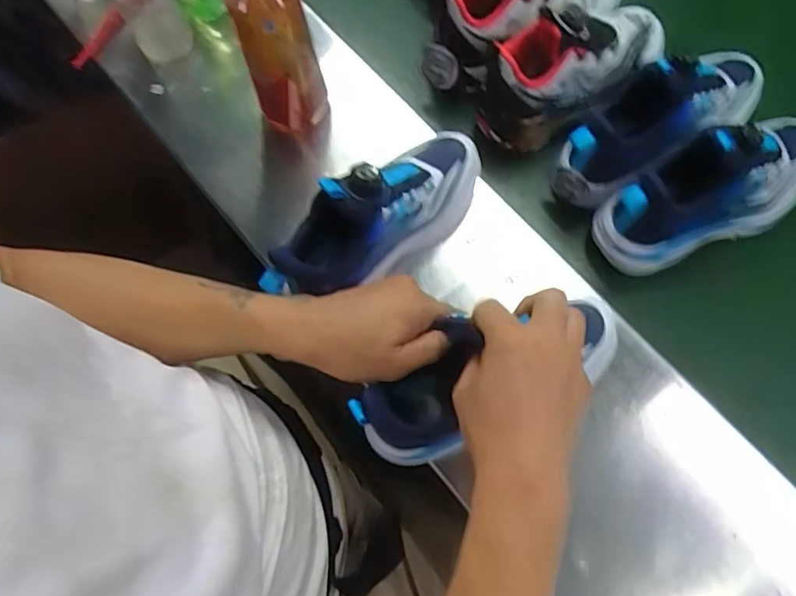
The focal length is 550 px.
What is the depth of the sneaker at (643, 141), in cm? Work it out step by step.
Edge pixels: (550, 186), (758, 64)
True size across the line of sight ≈ 25.6 cm
Size in the image = √((758 − 550)² + (186 − 64)²) = 241 px
Depth = focal length × true size / size in the image = 550 × 25.6 / 241 = 58.4 cm
